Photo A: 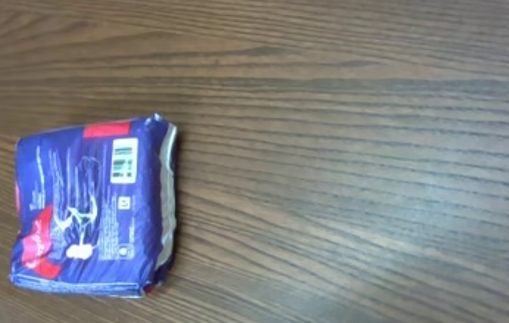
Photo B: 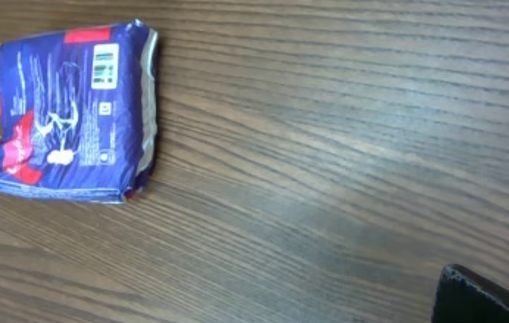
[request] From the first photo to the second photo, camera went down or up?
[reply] Down.
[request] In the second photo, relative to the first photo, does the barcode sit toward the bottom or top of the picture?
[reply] Top.
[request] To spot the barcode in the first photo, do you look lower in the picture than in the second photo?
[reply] Yes.
